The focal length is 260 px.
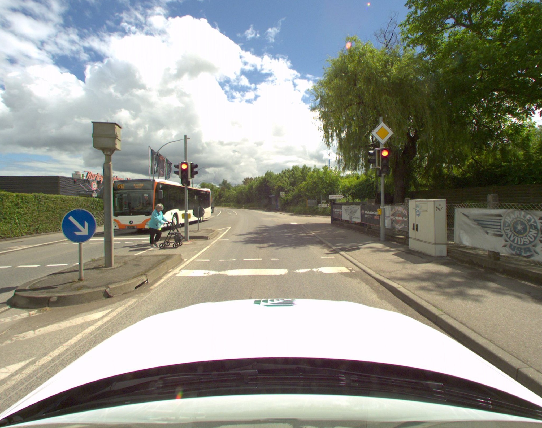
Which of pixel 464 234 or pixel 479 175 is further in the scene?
pixel 479 175

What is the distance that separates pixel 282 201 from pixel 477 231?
40260 mm

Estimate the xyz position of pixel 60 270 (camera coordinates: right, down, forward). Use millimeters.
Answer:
(-4917, 1303, 6096)

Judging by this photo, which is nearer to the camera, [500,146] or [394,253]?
[394,253]

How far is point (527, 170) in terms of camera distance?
42.9 feet

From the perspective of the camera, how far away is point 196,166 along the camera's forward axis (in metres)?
10.4

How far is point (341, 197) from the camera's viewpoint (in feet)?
109

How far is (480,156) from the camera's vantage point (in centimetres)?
1889

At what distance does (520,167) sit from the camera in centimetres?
1341

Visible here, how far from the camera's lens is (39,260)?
7.42 m

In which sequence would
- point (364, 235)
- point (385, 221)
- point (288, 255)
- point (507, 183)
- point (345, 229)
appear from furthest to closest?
1. point (507, 183)
2. point (345, 229)
3. point (364, 235)
4. point (385, 221)
5. point (288, 255)

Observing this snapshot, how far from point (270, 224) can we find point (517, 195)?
14109 millimetres

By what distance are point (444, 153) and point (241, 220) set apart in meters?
15.9

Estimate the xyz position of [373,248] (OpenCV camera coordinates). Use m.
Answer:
(3.02, 1.01, 7.66)

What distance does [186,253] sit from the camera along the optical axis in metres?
7.84

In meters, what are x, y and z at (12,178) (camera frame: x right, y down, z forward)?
(-24.85, -3.45, 24.63)

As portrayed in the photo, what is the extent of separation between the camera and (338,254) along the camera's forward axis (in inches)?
287

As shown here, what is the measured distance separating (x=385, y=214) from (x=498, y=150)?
46.8ft

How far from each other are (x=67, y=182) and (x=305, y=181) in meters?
30.6

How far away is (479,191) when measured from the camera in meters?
15.7

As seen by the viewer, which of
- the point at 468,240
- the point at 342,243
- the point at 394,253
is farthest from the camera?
the point at 342,243

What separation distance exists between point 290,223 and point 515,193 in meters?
12.8
